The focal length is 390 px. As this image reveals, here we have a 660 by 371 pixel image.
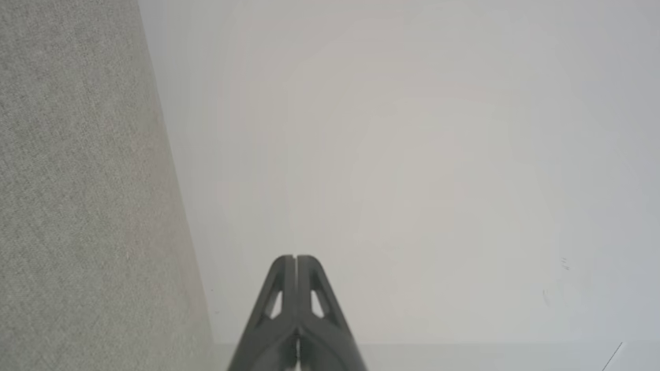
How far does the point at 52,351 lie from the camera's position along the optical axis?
0.186m

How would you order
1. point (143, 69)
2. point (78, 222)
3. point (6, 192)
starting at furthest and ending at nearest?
point (143, 69)
point (78, 222)
point (6, 192)

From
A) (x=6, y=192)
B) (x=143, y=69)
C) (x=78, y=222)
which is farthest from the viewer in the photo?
(x=143, y=69)

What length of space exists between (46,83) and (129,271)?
0.144m

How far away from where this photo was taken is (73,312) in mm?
205

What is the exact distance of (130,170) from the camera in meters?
0.284

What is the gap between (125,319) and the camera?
26.4 centimetres

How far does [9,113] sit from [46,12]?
2.61 inches

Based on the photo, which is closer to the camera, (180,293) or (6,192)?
(6,192)

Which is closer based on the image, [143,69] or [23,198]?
[23,198]

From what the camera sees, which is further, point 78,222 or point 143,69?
point 143,69

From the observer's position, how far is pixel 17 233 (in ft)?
0.544

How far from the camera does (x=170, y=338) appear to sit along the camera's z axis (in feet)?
1.175

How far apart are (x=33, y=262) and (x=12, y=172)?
0.045m

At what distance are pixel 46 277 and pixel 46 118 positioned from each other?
8.2 cm

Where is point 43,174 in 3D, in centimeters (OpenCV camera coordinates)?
(-14.6, -0.6, 18.5)

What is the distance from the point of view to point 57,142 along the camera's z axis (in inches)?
7.79

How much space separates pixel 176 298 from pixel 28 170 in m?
0.233

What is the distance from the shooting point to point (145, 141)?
31.9cm

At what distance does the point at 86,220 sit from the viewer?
220 mm

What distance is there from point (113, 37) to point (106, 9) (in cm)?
1.8

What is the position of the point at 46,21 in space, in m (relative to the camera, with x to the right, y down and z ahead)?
(-0.150, -0.087, 0.194)

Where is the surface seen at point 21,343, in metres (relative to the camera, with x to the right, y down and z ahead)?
(-0.145, 0.074, 0.166)
